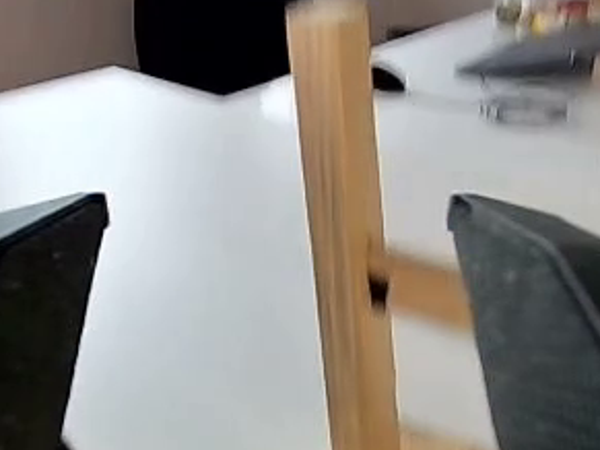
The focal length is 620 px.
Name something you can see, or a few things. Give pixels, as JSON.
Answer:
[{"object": "upright leg", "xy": [345, 263]}]

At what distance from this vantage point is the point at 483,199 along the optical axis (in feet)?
0.317

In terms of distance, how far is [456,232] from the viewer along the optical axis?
102 millimetres

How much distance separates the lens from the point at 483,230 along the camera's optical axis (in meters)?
0.091

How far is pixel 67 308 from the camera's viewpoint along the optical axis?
0.089m

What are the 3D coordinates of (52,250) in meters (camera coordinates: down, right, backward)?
(0.003, -0.033, -0.083)

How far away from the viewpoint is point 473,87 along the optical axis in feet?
2.679

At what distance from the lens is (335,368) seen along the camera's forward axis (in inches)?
8.88

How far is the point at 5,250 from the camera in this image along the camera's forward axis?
0.073 m

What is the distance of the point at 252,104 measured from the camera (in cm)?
77.6

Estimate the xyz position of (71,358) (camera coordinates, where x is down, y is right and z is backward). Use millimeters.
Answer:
(19, -33, -91)
